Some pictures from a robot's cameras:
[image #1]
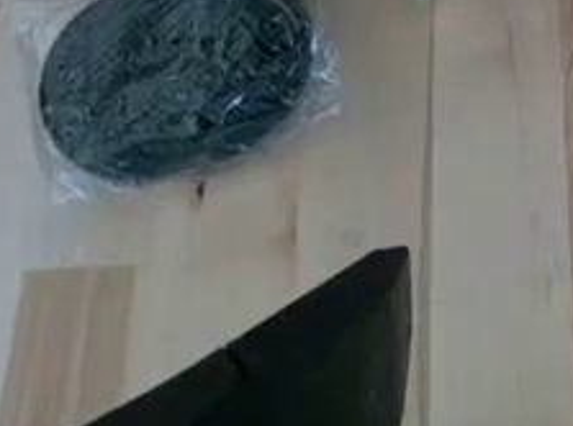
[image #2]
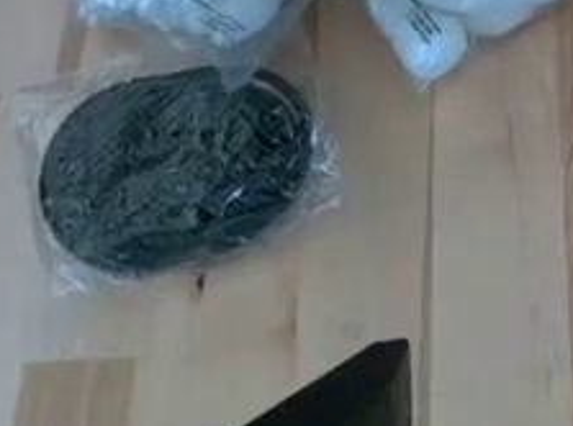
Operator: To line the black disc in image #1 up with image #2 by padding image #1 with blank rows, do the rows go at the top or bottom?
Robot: Top
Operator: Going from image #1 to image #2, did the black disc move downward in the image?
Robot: Yes
